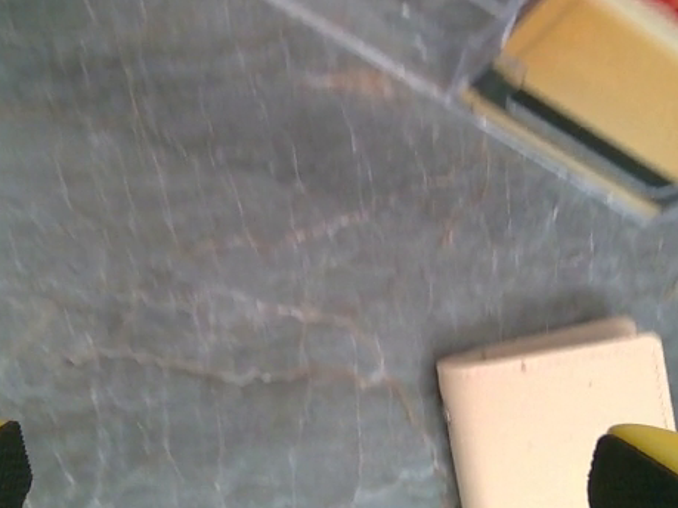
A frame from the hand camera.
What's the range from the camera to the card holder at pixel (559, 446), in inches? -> Depth: 7.9 inches.
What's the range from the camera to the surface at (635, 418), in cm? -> Roughly 20.3 centimeters.
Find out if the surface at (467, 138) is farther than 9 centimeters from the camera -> Yes
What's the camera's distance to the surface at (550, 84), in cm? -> Roughly 19.5 centimeters.
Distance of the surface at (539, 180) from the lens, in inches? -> About 8.8 inches from the camera.
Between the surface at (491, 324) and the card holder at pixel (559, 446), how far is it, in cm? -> About 4.5 centimeters.
